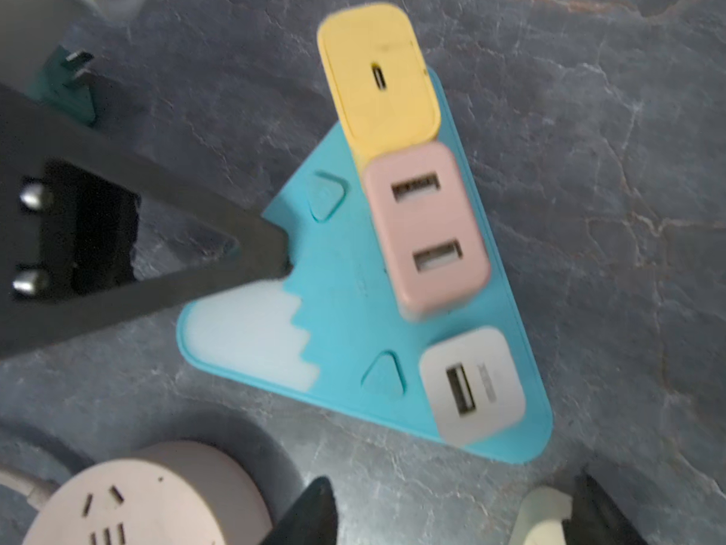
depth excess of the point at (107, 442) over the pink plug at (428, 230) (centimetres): 12.6
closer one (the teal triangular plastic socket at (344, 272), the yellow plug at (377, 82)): yellow plug
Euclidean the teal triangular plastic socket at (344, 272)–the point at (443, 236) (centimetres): 5.3
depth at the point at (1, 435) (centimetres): 24.4
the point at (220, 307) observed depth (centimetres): 15.0
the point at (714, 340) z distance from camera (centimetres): 13.8
